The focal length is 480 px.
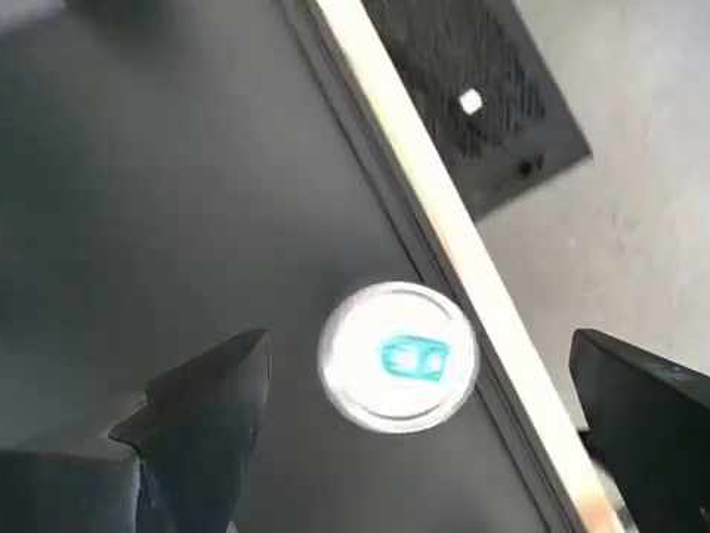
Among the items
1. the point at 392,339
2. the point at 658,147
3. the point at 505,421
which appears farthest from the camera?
the point at 658,147

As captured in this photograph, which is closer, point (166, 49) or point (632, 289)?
point (166, 49)

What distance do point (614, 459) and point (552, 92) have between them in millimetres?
569

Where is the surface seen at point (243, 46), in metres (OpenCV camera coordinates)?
(-0.067, -0.133, 0.290)

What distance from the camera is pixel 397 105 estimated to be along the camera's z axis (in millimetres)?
278

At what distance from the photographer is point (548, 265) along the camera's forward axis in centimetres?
113.4

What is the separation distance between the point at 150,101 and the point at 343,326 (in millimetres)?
216

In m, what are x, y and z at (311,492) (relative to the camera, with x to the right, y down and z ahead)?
(-0.027, 0.139, 0.294)

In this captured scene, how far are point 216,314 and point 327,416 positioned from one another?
0.302 feet

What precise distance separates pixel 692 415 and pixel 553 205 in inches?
45.84

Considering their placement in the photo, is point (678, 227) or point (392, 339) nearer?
point (392, 339)

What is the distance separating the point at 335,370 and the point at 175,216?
0.181m

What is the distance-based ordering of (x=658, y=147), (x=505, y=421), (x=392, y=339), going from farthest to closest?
(x=658, y=147), (x=505, y=421), (x=392, y=339)

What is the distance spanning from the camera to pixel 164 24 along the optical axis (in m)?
0.290

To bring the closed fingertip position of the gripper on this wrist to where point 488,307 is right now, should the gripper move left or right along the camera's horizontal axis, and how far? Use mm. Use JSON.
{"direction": "right", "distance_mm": 64}

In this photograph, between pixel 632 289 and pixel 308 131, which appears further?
pixel 632 289

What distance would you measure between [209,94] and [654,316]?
1204mm

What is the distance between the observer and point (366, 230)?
291 millimetres

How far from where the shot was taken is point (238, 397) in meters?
0.087

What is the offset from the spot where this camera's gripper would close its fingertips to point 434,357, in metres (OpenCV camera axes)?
(0.011, 0.011, 0.046)

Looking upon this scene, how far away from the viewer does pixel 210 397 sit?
0.077m

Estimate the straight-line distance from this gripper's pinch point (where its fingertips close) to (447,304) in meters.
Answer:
0.050

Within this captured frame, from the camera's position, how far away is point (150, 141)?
29.1 cm

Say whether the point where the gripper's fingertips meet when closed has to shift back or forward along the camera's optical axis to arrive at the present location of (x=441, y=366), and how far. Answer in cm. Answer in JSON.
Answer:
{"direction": "forward", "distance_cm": 4.6}

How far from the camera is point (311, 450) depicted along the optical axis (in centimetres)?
29.3

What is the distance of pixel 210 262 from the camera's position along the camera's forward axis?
29.2 cm

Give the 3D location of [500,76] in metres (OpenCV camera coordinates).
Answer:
(0.175, -0.228, 0.564)
